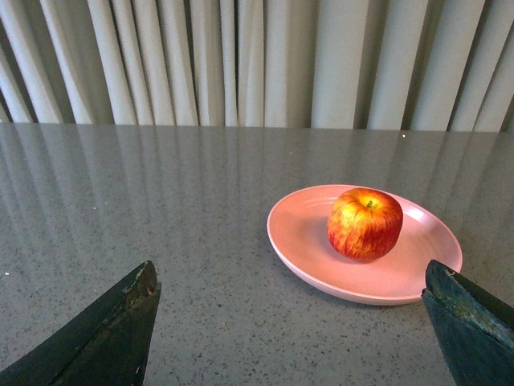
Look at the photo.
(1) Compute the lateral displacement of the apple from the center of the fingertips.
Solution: 3.6 inches right, approximately.
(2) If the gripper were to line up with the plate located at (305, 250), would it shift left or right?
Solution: Pretty sure it's right.
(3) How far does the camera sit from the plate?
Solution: I'd estimate 13.5 inches.
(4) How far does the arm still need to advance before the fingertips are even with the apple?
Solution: Roughly 6.4 inches ahead of the tips.
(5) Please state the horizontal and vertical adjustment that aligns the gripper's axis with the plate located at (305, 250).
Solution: Shift 1.7 inches right and 5.9 inches down.
